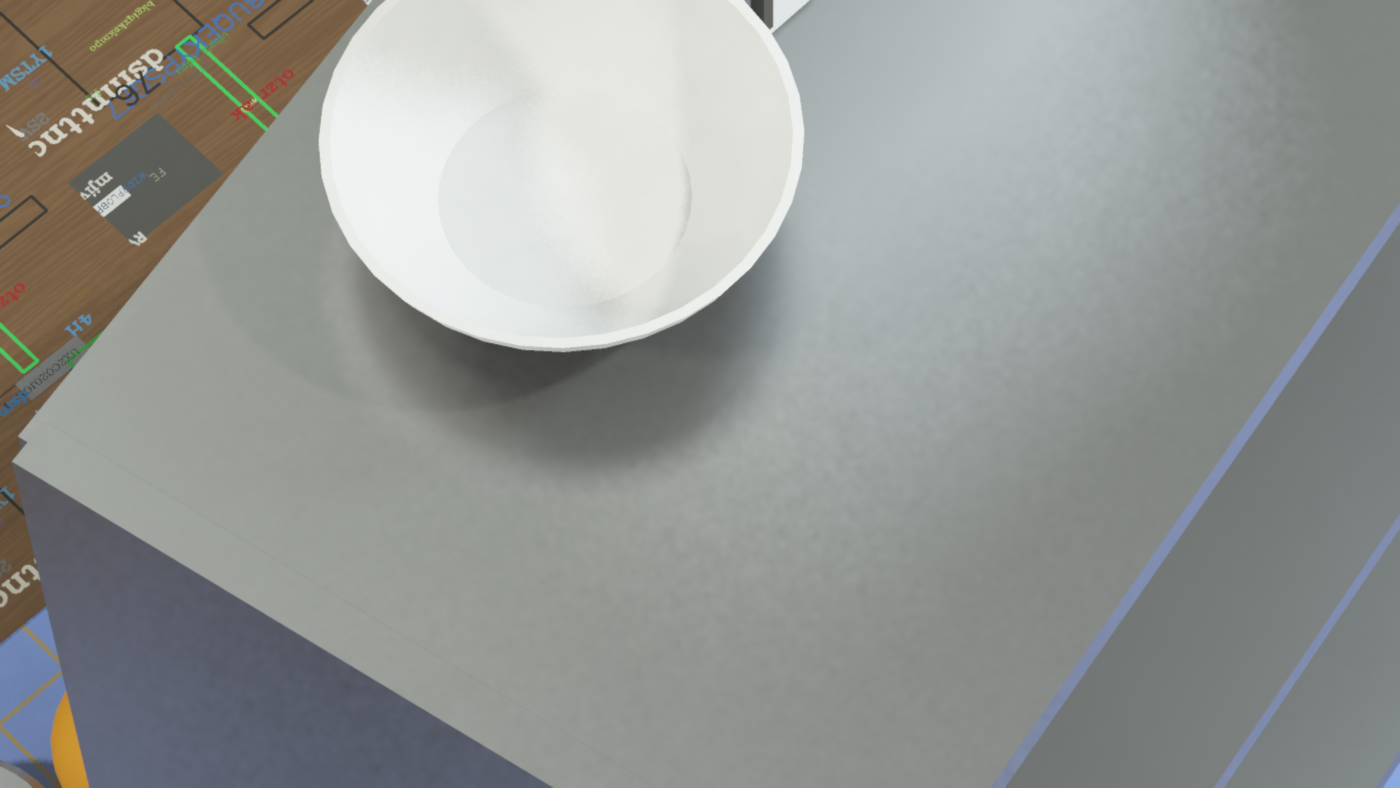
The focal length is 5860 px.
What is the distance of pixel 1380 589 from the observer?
2.19 metres

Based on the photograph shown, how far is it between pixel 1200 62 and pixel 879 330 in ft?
0.41

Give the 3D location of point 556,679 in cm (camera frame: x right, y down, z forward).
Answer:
(-3.8, 7.6, 156.9)

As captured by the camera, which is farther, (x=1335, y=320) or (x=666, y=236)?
(x=1335, y=320)

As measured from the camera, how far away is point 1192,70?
65.34 inches

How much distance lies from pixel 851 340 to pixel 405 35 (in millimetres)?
151

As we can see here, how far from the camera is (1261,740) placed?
7.072ft

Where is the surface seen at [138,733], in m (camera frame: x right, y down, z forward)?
(-0.165, 0.100, 1.719)

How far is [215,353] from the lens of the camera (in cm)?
161.8

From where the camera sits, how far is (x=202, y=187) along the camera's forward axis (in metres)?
3.01

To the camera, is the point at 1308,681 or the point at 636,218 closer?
the point at 636,218

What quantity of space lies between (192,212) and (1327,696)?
0.99m

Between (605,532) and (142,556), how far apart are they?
0.417ft

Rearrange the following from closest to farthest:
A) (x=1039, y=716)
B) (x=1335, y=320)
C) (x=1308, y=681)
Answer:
1. (x=1039, y=716)
2. (x=1335, y=320)
3. (x=1308, y=681)

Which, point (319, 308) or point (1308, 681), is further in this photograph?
point (1308, 681)

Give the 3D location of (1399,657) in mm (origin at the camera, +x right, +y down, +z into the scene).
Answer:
(259, 98, 2171)

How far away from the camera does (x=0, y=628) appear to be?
289.0 centimetres

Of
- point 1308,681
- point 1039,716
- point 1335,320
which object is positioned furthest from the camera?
point 1308,681

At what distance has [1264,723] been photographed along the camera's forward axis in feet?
6.14

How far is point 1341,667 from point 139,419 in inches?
27.18

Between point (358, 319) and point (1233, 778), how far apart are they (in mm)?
621

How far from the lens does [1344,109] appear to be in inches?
65.08

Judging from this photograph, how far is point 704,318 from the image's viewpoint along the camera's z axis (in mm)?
1622
